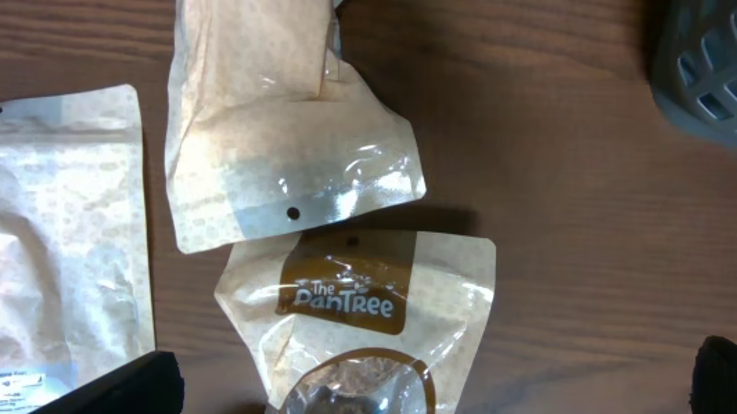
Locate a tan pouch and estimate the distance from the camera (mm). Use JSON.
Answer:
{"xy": [273, 135], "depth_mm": 252}

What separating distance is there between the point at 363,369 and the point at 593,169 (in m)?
0.19

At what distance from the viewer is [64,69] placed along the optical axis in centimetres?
29.6

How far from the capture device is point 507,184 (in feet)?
0.92

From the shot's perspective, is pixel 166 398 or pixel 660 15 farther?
pixel 660 15

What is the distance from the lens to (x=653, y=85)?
279mm

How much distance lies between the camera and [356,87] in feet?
0.85

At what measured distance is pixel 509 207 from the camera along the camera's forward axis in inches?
10.99

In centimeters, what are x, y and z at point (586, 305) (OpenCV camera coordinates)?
(13.6, 6.1, 27.1)

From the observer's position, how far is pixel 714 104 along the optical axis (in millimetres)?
232

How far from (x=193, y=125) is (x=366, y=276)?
132 mm

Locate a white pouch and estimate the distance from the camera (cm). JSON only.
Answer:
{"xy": [38, 247], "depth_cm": 25.6}

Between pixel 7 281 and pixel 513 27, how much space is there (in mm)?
328

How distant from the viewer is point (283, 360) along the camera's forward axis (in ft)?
0.74

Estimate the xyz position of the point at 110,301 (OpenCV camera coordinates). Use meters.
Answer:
(-0.148, 0.054, 0.263)

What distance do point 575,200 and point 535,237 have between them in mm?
36

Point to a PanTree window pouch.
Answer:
(362, 295)

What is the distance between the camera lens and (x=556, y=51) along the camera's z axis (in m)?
0.29

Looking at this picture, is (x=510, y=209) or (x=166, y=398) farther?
(x=510, y=209)
